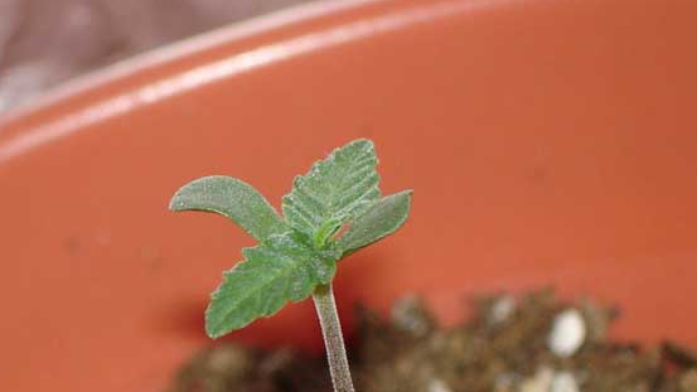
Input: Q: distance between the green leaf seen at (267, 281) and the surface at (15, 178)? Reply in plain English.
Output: Straight line: 7.3 centimeters.
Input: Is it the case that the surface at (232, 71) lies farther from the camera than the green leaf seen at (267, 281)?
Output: Yes
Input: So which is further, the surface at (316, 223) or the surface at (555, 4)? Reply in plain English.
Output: The surface at (555, 4) is deeper.
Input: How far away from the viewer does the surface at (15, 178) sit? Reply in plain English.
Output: 20.1 centimeters.
